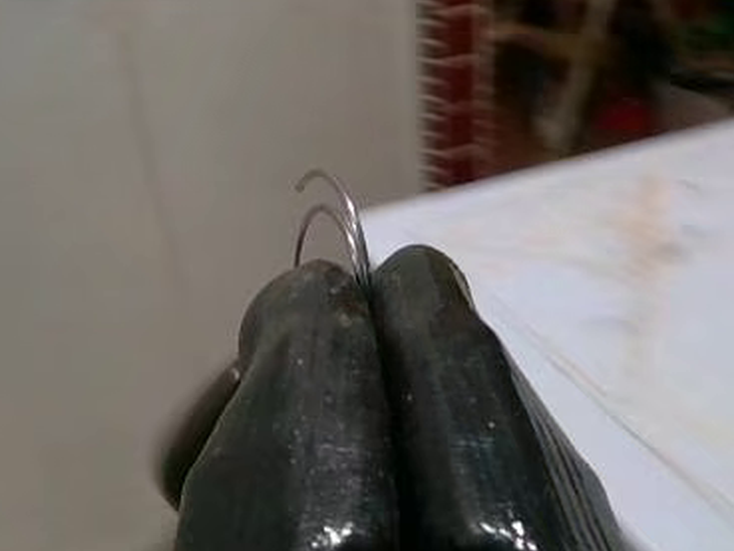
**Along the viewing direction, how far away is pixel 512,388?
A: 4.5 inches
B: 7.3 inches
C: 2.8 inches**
C

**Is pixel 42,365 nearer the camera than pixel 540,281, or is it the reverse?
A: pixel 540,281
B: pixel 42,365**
A

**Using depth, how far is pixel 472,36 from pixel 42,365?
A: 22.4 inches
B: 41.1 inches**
A

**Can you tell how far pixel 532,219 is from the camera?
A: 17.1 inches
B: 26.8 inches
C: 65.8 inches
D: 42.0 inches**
A

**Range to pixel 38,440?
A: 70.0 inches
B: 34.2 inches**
B

